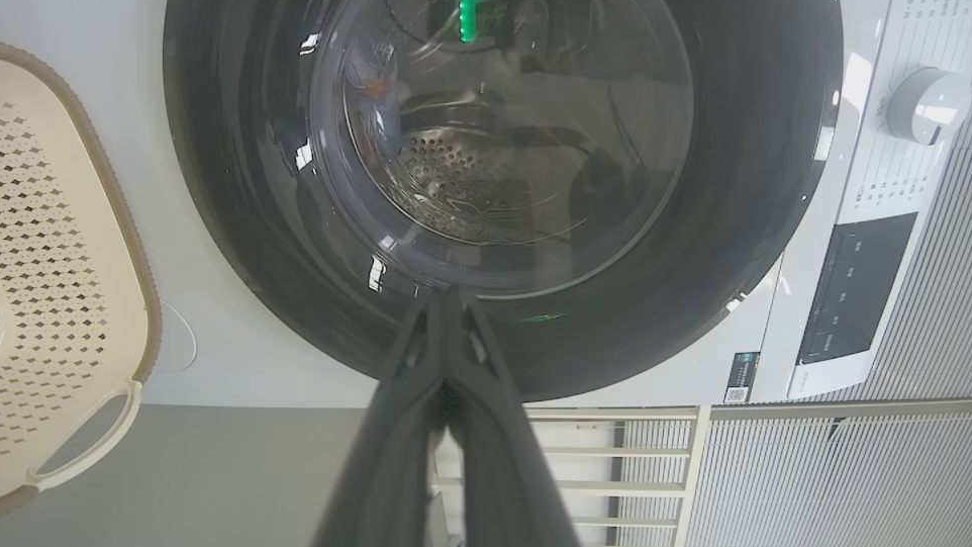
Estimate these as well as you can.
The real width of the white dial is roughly 5.2 centimeters.
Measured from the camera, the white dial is 33.4 centimeters away.
